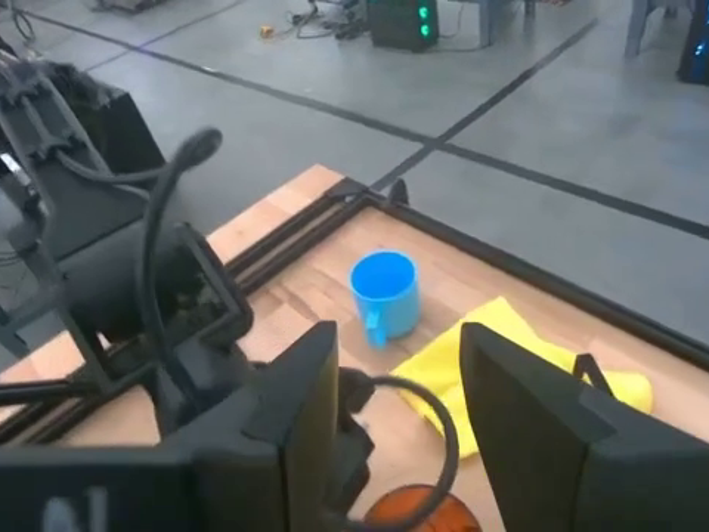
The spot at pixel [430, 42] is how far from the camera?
396.9 cm
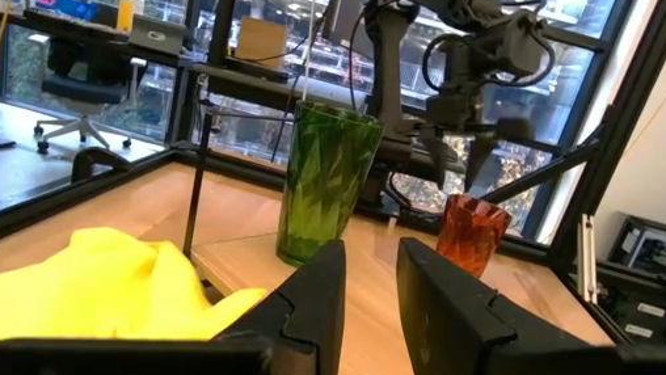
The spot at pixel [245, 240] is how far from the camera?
47.8 cm
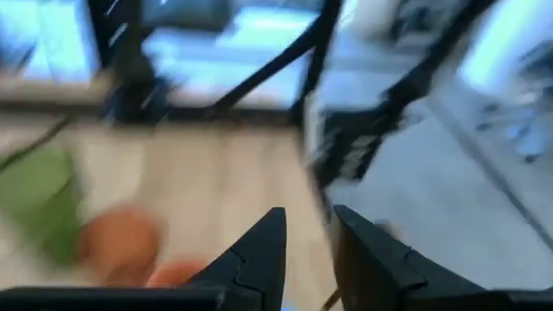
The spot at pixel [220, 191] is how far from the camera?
61.1 cm
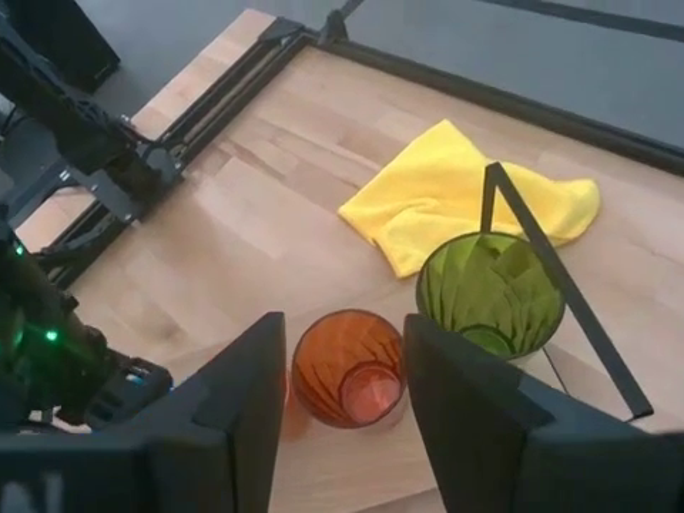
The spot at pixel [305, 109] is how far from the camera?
73.1 cm
